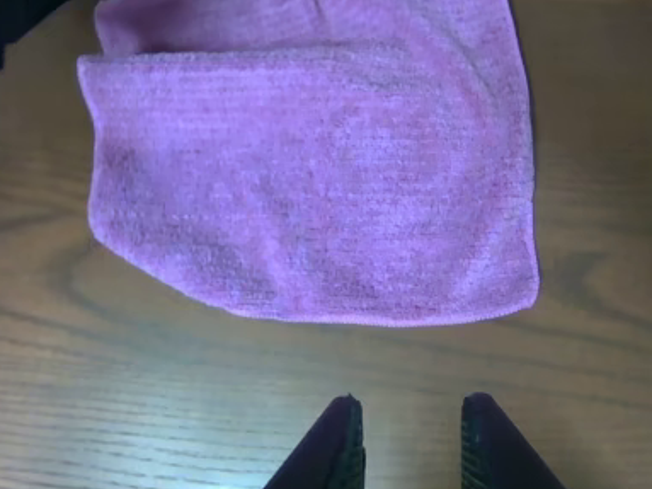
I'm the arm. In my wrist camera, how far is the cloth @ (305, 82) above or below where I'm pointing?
Up by 0.8cm.
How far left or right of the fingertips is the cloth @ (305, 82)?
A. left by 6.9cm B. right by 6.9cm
A.
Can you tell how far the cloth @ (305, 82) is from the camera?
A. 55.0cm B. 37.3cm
B.
